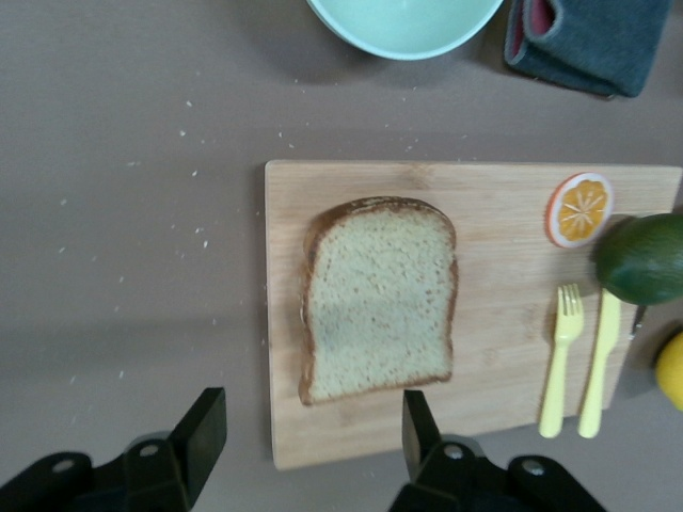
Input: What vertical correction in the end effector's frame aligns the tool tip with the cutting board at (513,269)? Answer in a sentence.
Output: You'd move 0.033 metres up.
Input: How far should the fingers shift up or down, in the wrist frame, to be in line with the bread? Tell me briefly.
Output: A correction of 0.039 metres up.
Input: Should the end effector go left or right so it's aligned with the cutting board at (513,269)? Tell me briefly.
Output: Right, judging by the image.
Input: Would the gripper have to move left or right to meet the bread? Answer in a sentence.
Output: That's right.
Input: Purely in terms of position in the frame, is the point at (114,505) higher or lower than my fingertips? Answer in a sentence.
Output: In the frame, the point at (114,505) appears lower than the fingertips.
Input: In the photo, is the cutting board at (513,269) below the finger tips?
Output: No.
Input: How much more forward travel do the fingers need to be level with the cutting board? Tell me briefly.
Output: Still 0.156 metres.
